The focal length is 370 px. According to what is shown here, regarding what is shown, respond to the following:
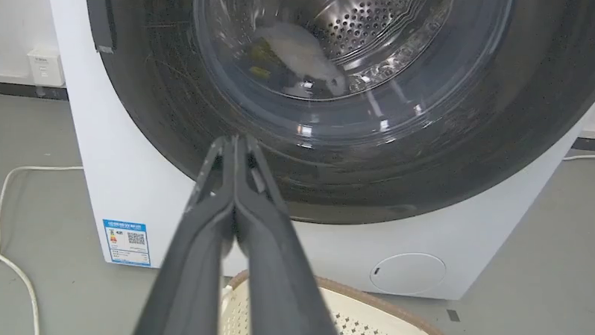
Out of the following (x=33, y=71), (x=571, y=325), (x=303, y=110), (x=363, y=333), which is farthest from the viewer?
(x=33, y=71)

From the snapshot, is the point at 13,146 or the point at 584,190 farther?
the point at 584,190

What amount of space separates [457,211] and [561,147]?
0.472 feet

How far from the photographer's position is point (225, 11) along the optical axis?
371mm

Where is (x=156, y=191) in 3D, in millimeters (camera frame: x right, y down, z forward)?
(-201, 36, 501)

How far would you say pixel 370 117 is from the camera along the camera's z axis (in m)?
0.441

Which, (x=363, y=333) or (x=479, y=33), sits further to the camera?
(x=363, y=333)

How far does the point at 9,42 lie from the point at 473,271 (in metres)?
1.227

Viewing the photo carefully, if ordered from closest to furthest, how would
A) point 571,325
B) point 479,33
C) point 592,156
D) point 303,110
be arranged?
1. point 479,33
2. point 303,110
3. point 571,325
4. point 592,156

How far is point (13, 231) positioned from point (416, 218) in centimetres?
72.3

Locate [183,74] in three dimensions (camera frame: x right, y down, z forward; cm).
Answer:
(-12.3, -10.0, 37.4)

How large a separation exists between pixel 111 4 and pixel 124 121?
6.18 inches

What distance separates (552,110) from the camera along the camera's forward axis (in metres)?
0.383

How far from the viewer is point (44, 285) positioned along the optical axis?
582 millimetres

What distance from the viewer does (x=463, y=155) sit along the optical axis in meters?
0.420

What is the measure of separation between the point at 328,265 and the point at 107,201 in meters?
0.357

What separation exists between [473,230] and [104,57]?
535 mm

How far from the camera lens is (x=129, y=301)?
1.950 feet

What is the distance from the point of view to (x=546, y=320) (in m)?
0.723

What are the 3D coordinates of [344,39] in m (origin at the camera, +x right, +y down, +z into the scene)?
(0.052, -0.142, 0.406)

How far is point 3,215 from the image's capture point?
66.9 cm

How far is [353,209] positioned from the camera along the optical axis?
45.9 centimetres

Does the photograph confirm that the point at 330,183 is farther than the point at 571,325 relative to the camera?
No
